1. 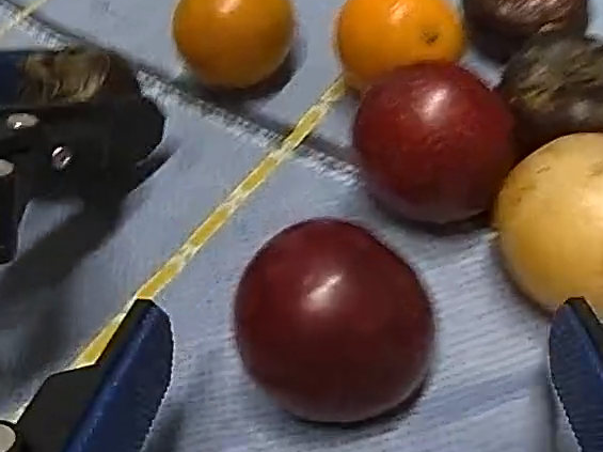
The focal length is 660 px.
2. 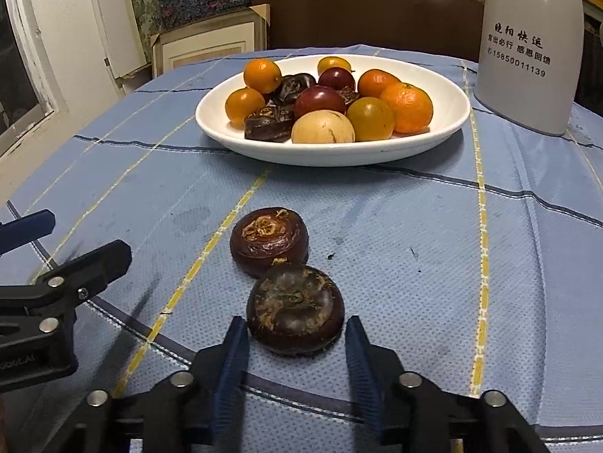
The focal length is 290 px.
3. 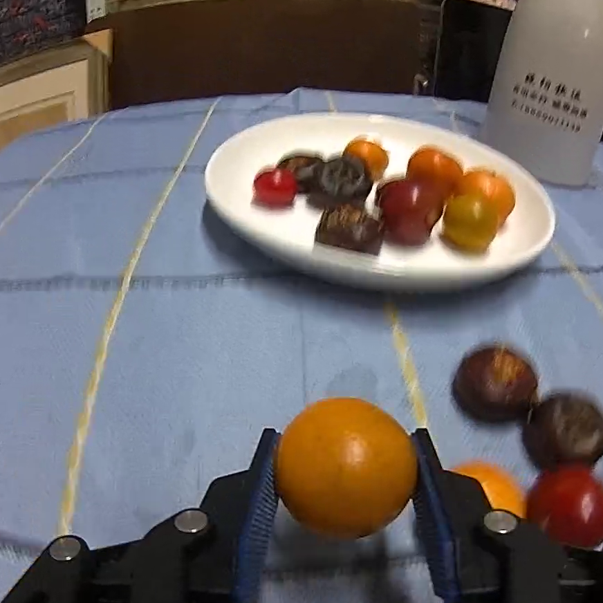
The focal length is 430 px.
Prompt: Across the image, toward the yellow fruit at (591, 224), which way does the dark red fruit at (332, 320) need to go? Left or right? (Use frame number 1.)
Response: right

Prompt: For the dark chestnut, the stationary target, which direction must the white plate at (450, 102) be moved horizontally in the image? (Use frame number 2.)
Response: left

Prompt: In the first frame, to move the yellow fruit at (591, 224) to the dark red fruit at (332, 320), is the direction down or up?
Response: down

